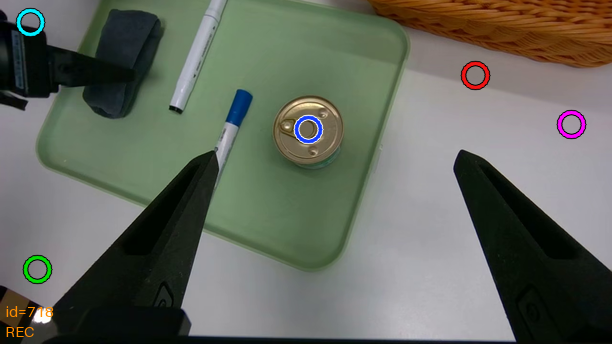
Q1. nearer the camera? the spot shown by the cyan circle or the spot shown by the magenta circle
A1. The spot shown by the magenta circle is closer to the camera.

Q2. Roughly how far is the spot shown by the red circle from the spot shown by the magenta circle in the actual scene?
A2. Roughly 97 mm in a straight line.

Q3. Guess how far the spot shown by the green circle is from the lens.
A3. It's 347 mm away.

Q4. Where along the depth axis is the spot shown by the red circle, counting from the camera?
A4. I'd say 309 mm.

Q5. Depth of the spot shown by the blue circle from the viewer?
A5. Close to 288 mm.

